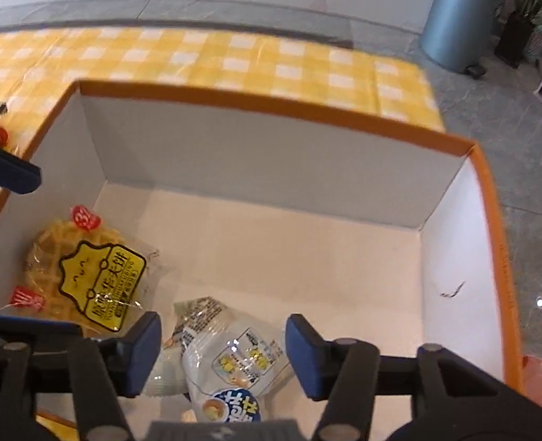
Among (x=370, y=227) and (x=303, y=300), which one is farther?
(x=370, y=227)

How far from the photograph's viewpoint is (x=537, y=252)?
2.882ft

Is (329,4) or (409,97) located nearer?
(409,97)

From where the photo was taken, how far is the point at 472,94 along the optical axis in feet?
3.98

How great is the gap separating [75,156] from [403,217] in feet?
0.89

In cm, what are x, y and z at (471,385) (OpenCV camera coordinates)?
(4.5, 3.5, 7.3)

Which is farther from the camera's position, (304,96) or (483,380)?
(304,96)

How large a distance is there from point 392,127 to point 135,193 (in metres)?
0.22

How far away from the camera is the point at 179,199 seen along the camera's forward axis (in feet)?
1.10

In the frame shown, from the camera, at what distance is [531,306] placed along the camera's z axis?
0.79m

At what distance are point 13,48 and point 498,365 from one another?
2.193ft

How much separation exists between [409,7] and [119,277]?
1.48 m

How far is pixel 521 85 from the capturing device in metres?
1.32

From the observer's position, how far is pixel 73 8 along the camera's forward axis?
4.301ft

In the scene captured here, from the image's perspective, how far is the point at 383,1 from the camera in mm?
1290

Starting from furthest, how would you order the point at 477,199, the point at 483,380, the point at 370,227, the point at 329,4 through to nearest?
the point at 329,4
the point at 370,227
the point at 477,199
the point at 483,380

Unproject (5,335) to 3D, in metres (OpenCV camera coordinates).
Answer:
(-0.103, 0.046, 0.126)

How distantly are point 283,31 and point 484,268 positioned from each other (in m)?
1.26

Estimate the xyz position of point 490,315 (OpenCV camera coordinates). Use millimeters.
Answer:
(132, 55, 206)

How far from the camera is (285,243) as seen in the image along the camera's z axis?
0.33m

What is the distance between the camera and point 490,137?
1.10m

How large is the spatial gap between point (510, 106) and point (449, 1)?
0.43 meters

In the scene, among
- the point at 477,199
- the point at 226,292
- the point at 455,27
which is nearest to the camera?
the point at 477,199
